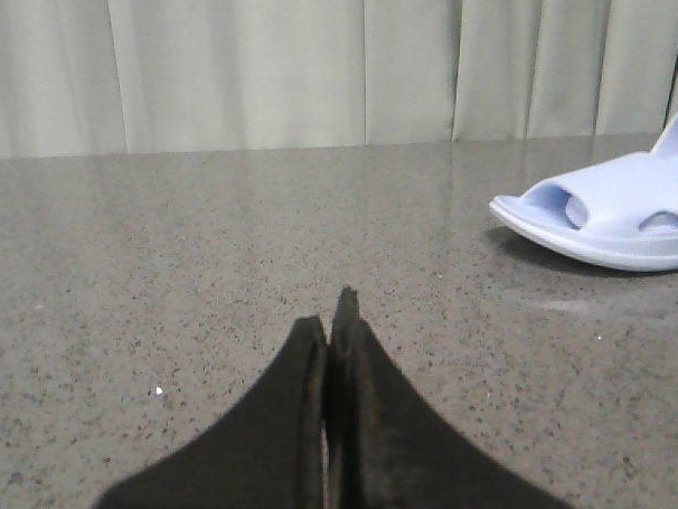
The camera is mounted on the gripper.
<question>The surface at (20, 46) and the surface at (20, 431): which is further from the camera? Reply in plain English.</question>
<answer>The surface at (20, 46), it's more distant.</answer>
<question>What's the distance to the surface at (510, 35) from the camera position? Reply in plain English.</question>
<answer>Maybe 68.7 cm.</answer>
<question>What is the Euclidean distance between the surface at (510, 35) and the surface at (20, 46)? Reply in plain English.</question>
<answer>approx 60.4 cm</answer>
<question>Need depth of the surface at (187, 110) from the camera. Reply in plain English.</question>
<answer>Maybe 71.1 cm.</answer>
<question>Does the surface at (29, 441) or the surface at (478, 103) sit farther from the camera? Reply in plain English.</question>
<answer>The surface at (478, 103) is more distant.</answer>
<question>depth of the surface at (9, 433)
Reply in plain English.</question>
<answer>Close to 24.2 cm.</answer>
<question>The surface at (9, 433) is how far from the surface at (478, 103)? Reply in plain English.</question>
<answer>Roughly 63.9 cm.</answer>
